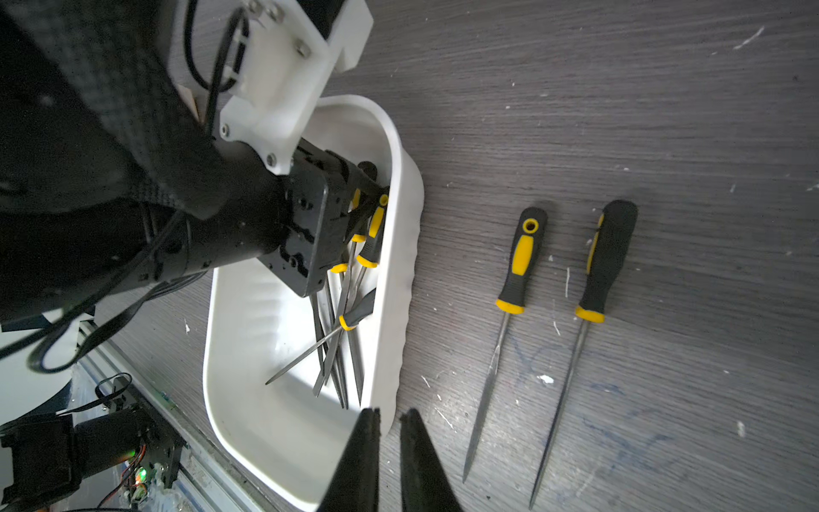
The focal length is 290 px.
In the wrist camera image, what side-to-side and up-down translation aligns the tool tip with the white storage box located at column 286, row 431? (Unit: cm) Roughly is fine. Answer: left 9; down 14
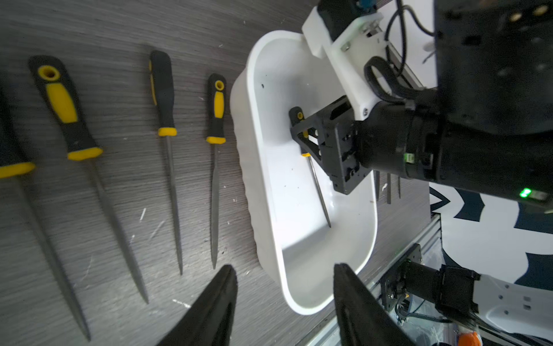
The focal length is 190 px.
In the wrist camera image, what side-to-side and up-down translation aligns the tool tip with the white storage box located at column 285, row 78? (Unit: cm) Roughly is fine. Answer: right 0; up 7
